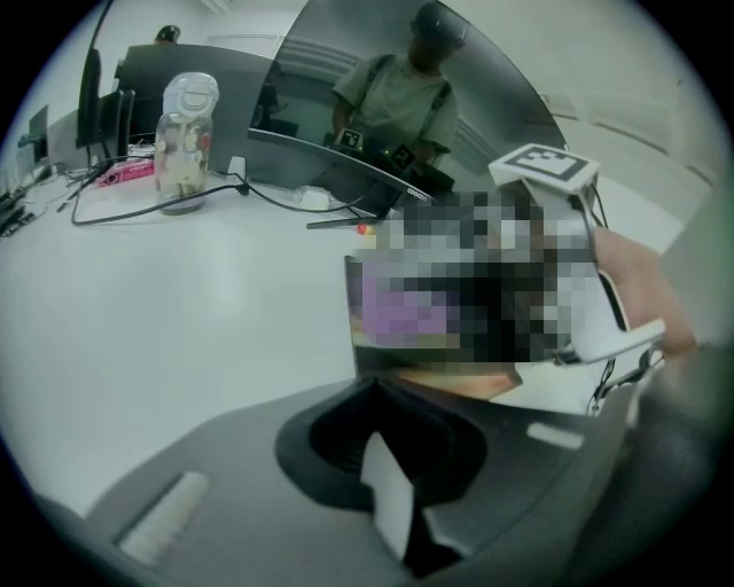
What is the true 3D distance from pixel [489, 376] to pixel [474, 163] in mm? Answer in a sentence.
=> The estimated distance from pixel [474, 163] to pixel [489, 376] is 3751 mm.
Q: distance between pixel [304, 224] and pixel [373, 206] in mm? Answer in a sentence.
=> The distance separating pixel [304, 224] and pixel [373, 206] is roughly 204 mm.
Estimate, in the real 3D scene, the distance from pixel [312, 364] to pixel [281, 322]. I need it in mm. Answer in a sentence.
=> A string stretched from pixel [312, 364] to pixel [281, 322] would measure 41 mm.
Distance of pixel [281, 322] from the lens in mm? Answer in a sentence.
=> The depth at pixel [281, 322] is 124 mm.
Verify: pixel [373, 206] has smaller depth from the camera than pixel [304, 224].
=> Nope
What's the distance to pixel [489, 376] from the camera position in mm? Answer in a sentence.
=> The camera's distance to pixel [489, 376] comes out to 165 mm.
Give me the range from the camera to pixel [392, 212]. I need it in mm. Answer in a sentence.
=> Pixel [392, 212] lies at roughly 328 mm from the camera.
